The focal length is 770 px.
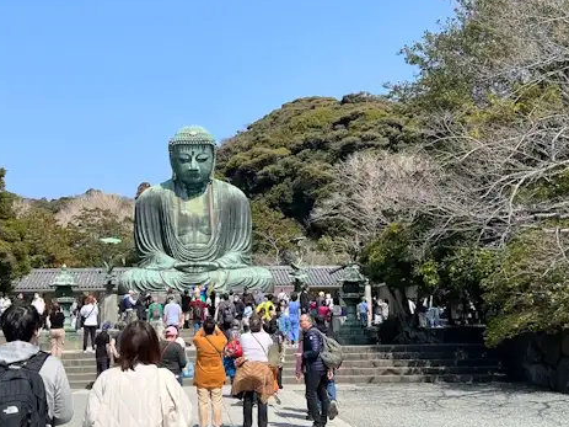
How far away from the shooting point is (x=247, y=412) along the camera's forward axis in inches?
330

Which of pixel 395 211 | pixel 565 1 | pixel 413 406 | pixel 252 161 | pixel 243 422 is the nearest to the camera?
pixel 243 422

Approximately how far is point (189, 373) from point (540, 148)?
703cm

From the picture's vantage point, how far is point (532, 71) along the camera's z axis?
14.7 metres

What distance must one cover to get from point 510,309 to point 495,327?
478 millimetres

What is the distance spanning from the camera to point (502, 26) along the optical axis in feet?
58.0

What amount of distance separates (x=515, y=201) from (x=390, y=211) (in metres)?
5.88

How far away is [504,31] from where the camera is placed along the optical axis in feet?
56.7

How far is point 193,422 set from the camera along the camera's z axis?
29.9 ft

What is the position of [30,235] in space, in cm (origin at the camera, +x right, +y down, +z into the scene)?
(-1108, 97, 3259)

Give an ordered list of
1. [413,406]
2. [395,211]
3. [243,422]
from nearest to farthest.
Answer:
1. [243,422]
2. [413,406]
3. [395,211]

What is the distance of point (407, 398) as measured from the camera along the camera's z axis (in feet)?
40.0

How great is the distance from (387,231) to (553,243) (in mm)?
5647

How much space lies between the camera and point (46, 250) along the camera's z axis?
3591 centimetres

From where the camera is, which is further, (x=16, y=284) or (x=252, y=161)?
(x=252, y=161)

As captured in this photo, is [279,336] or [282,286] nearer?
[279,336]

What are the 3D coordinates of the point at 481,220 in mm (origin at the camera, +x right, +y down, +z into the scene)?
(3118, 120, 12688)

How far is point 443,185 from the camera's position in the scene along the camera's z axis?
16259 millimetres

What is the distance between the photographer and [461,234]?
16064mm

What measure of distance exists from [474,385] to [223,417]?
19.4ft

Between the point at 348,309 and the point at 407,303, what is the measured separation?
2157 millimetres

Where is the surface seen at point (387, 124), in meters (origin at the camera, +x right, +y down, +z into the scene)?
(5.68, -4.92, 43.61)

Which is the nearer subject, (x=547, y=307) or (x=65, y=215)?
(x=547, y=307)
